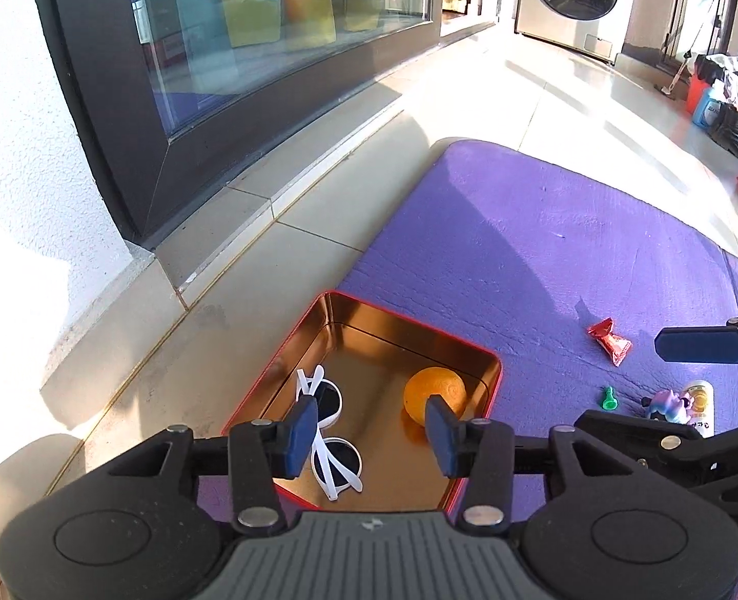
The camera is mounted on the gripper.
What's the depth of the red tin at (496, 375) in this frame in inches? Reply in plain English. The red tin at (496, 375) appears at a camera distance of 12.5 in.
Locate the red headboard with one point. No red headboard in view, so I can't say.
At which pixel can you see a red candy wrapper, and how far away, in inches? (608, 340), 15.0 in
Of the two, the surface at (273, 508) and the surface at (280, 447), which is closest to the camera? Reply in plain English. From the camera's viewpoint, the closer of the surface at (273, 508) and the surface at (280, 447) is the surface at (273, 508).
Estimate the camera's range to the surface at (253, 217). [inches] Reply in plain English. Looking through the camera, the surface at (253, 217) is about 20.2 in away.
